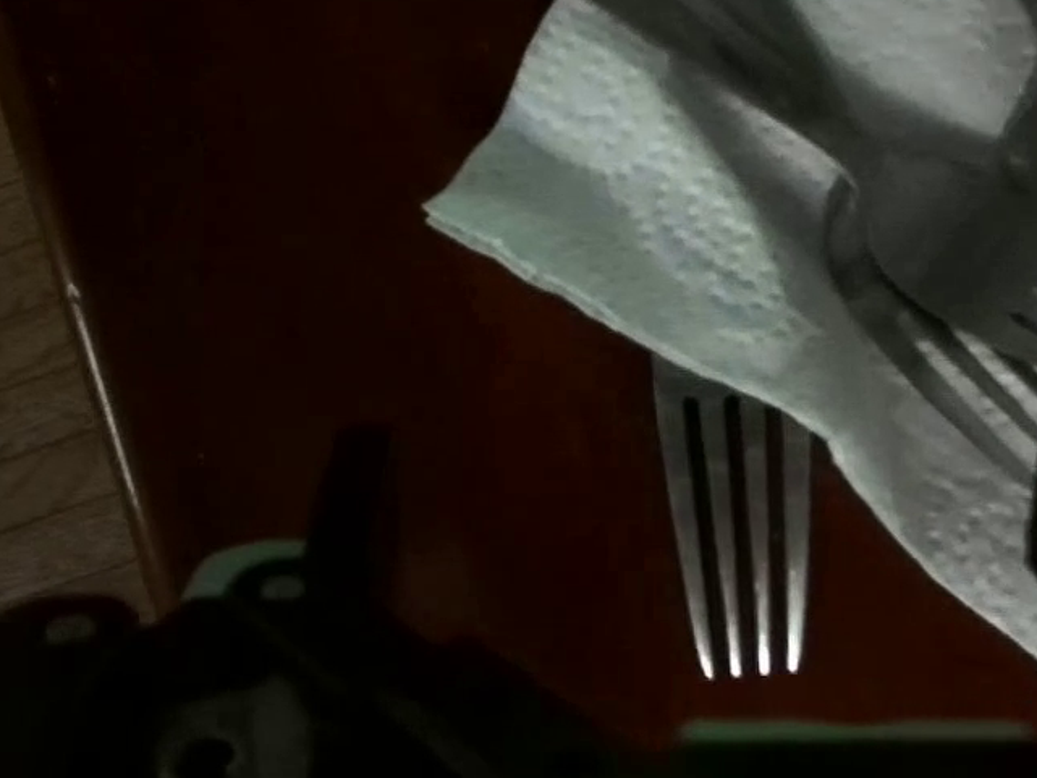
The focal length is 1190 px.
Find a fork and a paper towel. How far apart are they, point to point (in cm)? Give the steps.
Fork: at (736, 473), depth ≈ 21.3 cm
Paper towel: at (636, 190), depth ≈ 21.3 cm
Difference across the image ≈ 5.4 cm
Depth difference = 21.3 - 21.3 = 0.0 cm
Distance = sqrt(difference across the image^2 + depth difference^2) = sqrt(5.4^2 + 0.0^2) = 5.4 cm
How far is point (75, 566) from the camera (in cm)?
101.0
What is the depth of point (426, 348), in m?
0.219
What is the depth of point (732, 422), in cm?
21.4
